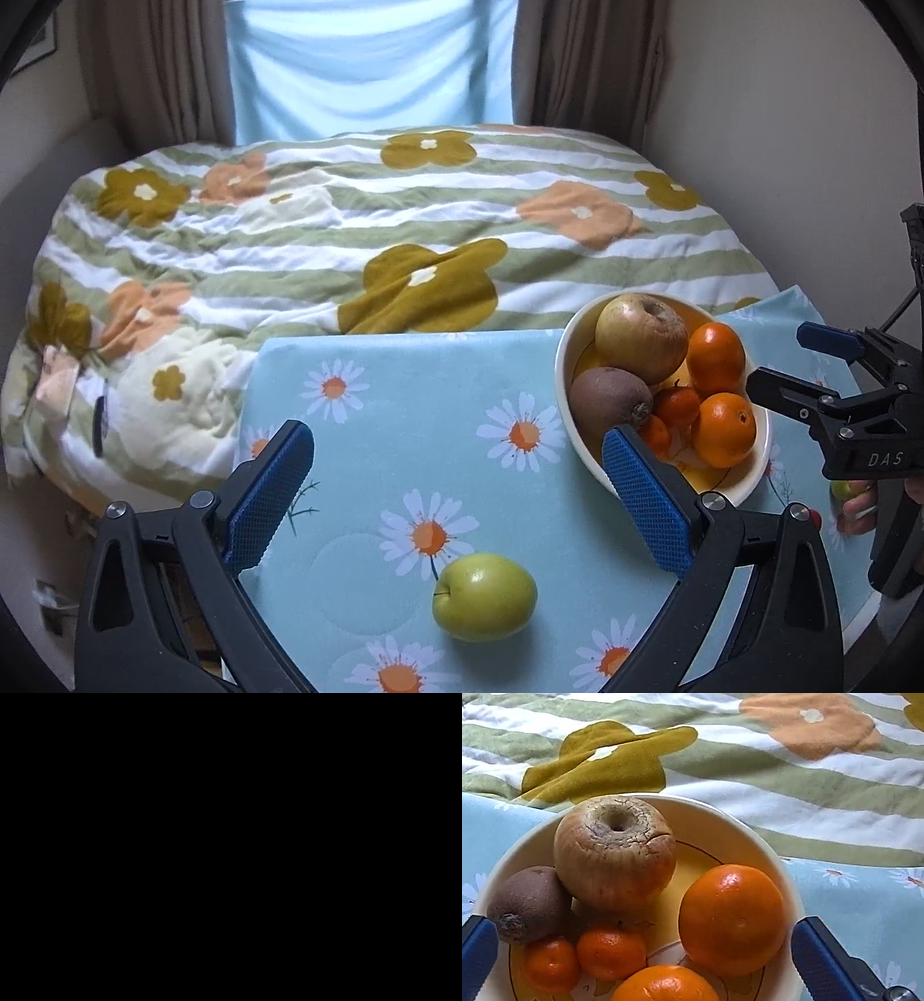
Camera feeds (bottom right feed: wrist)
For a two-finger grasp, how wide is the wrinkled apple located at column 615, row 851 in millimeters? -> 68mm
Work out how far the bed located at column 698, row 706 is from the brown kiwi located at column 530, row 903. Report lengths in millimeters. -> 585mm
Which is more close to camera, the bed located at column 698, row 706 or the brown kiwi located at column 530, row 903? -> The brown kiwi
